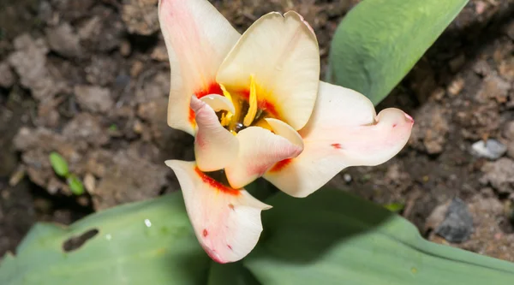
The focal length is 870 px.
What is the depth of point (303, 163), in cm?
27.1
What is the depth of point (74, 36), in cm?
40.2
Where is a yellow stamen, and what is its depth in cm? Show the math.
Position in the image: (251, 103)
Edge pixels: (248, 126), (254, 76)
Size in pixels = sqrt((254 - 248)**2 + (126 - 76)**2) = 50 px
Physical size ~ 1.6 cm
Distance from the camera = focal length * physical size / size in pixels = 870 * 1.6 / 50 = 27.8 cm
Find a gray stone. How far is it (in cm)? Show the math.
Position in the image: (456, 222)
Edge pixels: (451, 241), (461, 199)
Size in pixels = sqrt((461 - 451)**2 + (241 - 199)**2) = 43 px
Physical size ~ 1.8 cm
Distance from the camera = focal length * physical size / size in pixels = 870 * 1.8 / 43 = 36.4 cm
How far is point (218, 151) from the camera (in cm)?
26.3
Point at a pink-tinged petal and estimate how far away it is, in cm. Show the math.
Position in the image: (341, 140)
Edge pixels: (271, 181), (397, 109)
Size in pixels = sqrt((397 - 271)**2 + (181 - 109)**2) = 145 px
Physical size ~ 4.5 cm
Distance from the camera = focal length * physical size / size in pixels = 870 * 4.5 / 145 = 27.0 cm
